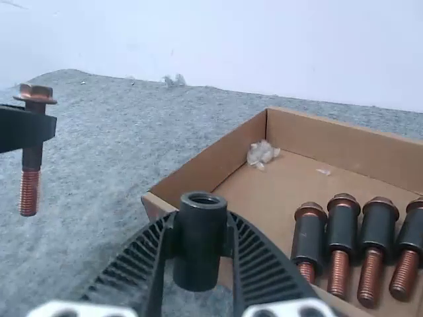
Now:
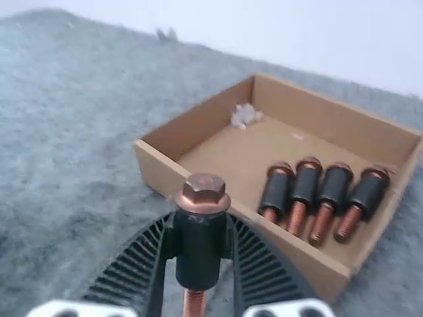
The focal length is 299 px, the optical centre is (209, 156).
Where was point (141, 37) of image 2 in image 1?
[150, 86]
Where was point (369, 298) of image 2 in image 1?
out of view
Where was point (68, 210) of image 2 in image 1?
[75, 279]
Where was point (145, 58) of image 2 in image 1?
[154, 106]
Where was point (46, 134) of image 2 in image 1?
[55, 194]
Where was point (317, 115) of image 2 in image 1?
[342, 146]
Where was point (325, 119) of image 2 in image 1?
[352, 149]
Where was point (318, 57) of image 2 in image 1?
[332, 85]
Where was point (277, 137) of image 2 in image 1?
[301, 173]
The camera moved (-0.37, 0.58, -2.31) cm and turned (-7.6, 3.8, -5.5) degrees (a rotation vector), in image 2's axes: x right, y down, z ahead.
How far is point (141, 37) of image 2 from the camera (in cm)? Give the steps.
In image 1: (150, 86)
Lens distortion: small
With the camera's turn undone = (150, 86) rotated by (7.6, -3.8, 5.5) degrees = (135, 34)
Disparity in x = 135 − 141 = -6 px, too small to triangulate
Estimated depth ≈ 50.9 cm
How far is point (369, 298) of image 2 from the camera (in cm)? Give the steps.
In image 1: out of view, so can't triangulate
Estimated depth ≈ 17.8 cm
